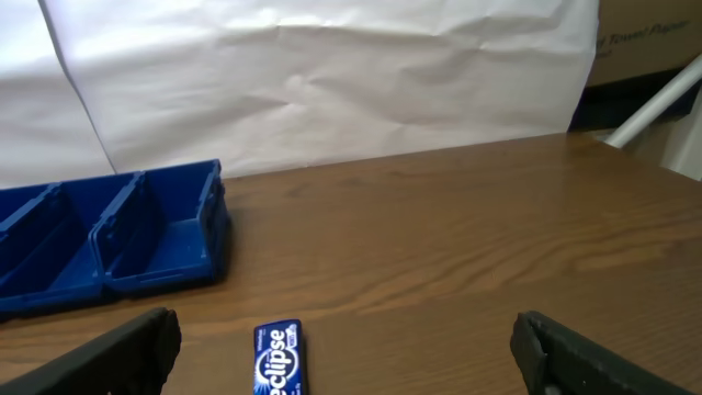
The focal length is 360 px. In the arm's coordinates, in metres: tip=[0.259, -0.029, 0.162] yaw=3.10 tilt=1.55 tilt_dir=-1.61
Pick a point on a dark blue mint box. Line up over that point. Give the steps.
Dark blue mint box: pixel (279, 347)
Where the gripper would land: below the image
Offset right in the image ≈ -0.071 m
Offset up in the image ≈ 0.111 m
Image right, in the arm's axes = (cos(yaw), sin(yaw)) = (cos(3.10), sin(3.10)) = (-0.999, 0.042)
Image up, in the arm's axes = (-sin(yaw), cos(yaw)) = (-0.042, -0.999)
Move = offset right × image right + offset up × image up = -0.071 × (-0.999, 0.042) + 0.111 × (-0.042, -0.999) = (0.066, -0.114) m
New position = tip + move = (0.259, -0.029) + (0.066, -0.114) = (0.325, -0.143) m
Distance to move = √(0.066² + (-0.114)²) = 0.132 m
Lined up before the move (within 0.02 m)? 0.132 ≥ 0.02, so no
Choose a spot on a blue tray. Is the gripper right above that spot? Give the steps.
Blue tray: pixel (121, 232)
Where the gripper would land: below the image
Offset right in the image ≈ -0.252 m
Offset up in the image ≈ 0.228 m
Image right, in the arm's axes = (cos(yaw), sin(yaw)) = (cos(3.10), sin(3.10)) = (-0.999, 0.042)
Image up, in the arm's axes = (-sin(yaw), cos(yaw)) = (-0.042, -0.999)
Move = offset right × image right + offset up × image up = -0.252 × (-0.999, 0.042) + 0.228 × (-0.042, -0.999) = (0.242, -0.238) m
New position = tip + move = (0.259, -0.029) + (0.242, -0.238) = (0.501, -0.267) m
Distance to move = √(0.242² + (-0.238)²) = 0.339 m
Lined up (within 0.02 m)? 0.339 ≥ 0.02, so no
